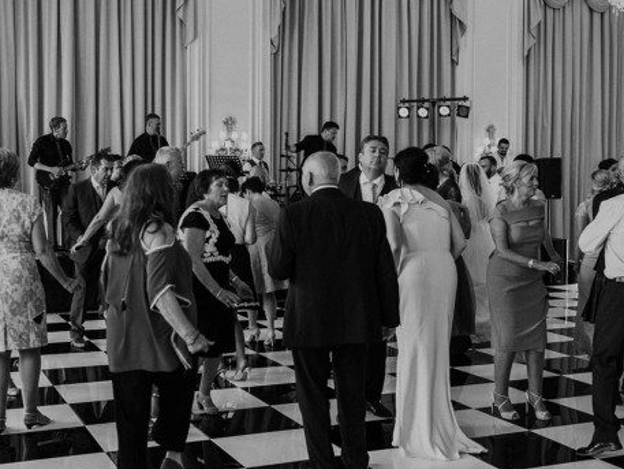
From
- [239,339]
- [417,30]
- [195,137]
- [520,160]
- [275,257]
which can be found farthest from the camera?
[417,30]

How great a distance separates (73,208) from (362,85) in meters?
5.52

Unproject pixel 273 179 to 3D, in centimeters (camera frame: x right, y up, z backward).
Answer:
(-49, 71, -1224)

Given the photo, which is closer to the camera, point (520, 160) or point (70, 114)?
point (520, 160)

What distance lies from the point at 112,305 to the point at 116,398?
365 mm

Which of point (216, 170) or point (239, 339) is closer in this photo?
point (216, 170)

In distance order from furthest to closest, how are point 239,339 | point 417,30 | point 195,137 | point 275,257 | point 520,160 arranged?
point 417,30 → point 195,137 → point 239,339 → point 520,160 → point 275,257

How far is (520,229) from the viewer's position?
5035mm

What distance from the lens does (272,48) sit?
39.8 ft

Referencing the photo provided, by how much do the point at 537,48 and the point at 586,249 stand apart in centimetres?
997

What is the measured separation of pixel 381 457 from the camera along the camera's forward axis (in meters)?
4.57

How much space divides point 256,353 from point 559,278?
6062 mm

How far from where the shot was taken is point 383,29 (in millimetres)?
12976

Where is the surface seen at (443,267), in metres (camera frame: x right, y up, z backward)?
(0.63, -0.16, -4.51)

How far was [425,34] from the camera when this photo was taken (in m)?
13.1

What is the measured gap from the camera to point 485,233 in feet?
25.3

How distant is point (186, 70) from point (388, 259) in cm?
818

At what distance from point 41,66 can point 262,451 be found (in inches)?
307

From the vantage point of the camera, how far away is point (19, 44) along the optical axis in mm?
11090

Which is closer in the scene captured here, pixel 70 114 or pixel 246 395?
pixel 246 395

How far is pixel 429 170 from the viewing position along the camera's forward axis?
4.77m

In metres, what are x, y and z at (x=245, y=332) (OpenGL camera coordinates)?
(-0.57, -0.84, -8.13)

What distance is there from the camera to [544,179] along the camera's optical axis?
12548 millimetres
